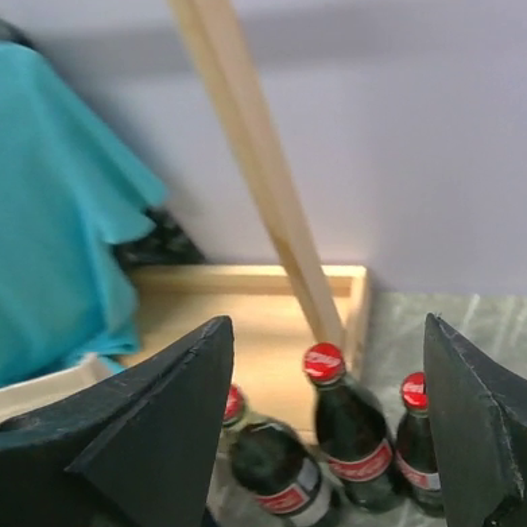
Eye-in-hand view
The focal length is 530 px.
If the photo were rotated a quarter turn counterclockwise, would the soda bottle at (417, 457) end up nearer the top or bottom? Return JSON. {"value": "top"}
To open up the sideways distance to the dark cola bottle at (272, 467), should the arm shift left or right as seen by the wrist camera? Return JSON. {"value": "right"}
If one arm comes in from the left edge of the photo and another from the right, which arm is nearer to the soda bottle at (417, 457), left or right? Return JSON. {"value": "right"}
